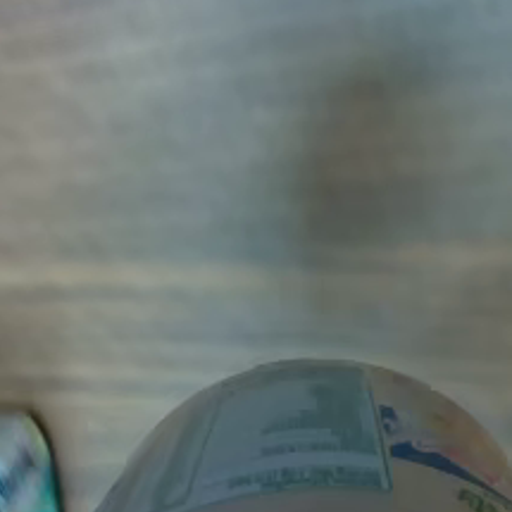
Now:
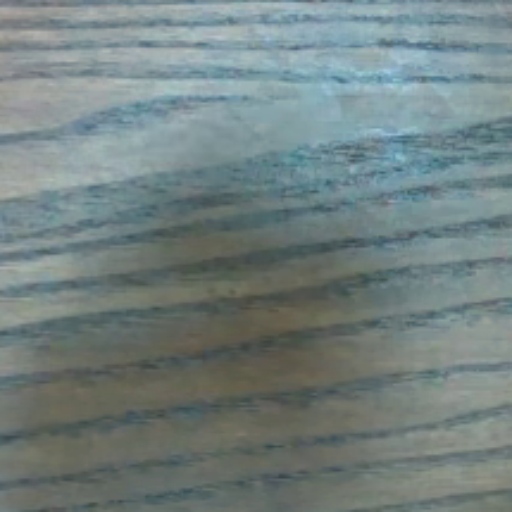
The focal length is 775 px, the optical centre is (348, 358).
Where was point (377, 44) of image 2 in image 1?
out of view
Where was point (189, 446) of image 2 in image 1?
[318, 64]
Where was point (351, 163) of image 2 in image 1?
out of view
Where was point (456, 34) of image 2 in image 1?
out of view
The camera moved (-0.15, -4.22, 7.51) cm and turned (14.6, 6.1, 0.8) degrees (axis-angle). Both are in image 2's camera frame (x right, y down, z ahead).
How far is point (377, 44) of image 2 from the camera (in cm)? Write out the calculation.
In image 1: out of view, so can't triangulate
Depth by eye ~ 14.4 cm
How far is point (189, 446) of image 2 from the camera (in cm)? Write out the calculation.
In image 1: (318, 64)
Lens distortion: small
Without the rotation = (318, 64) rotated by (-14.6, -6.1, -0.8) degrees = (236, 274)
Shift in y = 274 - 446 = -172 px
Pixels from centre = 274 - 358 = -84 px
Depth = (focal length * move down - pixels from centre * move ahead) / shift = (775 * (-4.22) - (-84) * 7.51) / (-172) = (-3270.5 - (-630.84)) / (-172) = -2639.66 / (-172) = 15.3 cm
